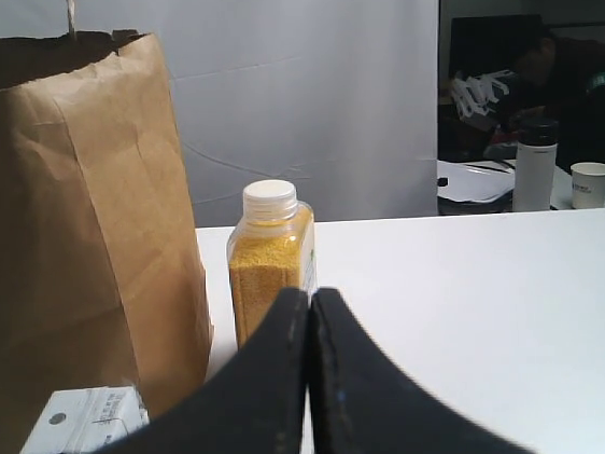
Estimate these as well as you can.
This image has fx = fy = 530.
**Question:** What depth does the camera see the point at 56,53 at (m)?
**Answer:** 0.39

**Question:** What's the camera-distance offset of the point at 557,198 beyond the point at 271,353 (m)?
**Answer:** 1.04

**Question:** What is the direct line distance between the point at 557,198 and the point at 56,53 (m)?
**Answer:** 1.03

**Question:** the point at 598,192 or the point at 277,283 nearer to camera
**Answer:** point at 277,283

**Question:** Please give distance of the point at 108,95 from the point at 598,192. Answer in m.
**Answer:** 1.01

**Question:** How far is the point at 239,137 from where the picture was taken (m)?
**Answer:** 1.04

